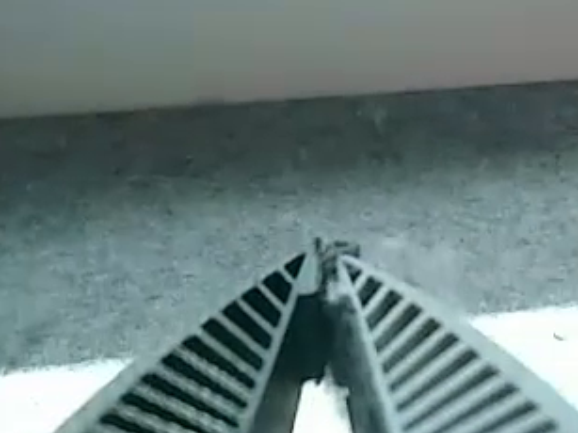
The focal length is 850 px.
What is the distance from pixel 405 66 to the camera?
0.508 m

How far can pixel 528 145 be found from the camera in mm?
465

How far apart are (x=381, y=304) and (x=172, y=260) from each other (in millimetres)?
282

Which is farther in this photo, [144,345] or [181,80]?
[181,80]

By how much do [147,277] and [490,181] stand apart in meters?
0.181

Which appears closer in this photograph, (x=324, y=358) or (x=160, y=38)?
(x=324, y=358)

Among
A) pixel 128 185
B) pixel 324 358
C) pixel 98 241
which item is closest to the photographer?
pixel 324 358

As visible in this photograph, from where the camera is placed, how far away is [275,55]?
493 millimetres

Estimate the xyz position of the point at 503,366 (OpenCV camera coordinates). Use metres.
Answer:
(0.025, 0.018, 0.100)

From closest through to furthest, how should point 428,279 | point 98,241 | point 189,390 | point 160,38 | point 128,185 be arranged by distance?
point 189,390
point 428,279
point 98,241
point 128,185
point 160,38

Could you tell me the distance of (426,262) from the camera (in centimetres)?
38.8

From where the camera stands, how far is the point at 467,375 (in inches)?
3.96

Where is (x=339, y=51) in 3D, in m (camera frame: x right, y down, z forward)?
(0.030, -0.097, 0.496)

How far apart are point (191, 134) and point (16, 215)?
10.4cm

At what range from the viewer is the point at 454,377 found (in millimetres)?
101

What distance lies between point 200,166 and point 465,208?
5.55 inches

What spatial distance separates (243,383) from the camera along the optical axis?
0.107 m

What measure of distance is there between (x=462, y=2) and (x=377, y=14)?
0.051 m

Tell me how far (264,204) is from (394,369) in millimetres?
322

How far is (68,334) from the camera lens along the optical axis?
0.359 metres

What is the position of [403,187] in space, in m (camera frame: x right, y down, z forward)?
(0.059, -0.015, 0.436)

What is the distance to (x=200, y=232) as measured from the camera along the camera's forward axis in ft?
1.343

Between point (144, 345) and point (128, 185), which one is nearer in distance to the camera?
point (144, 345)
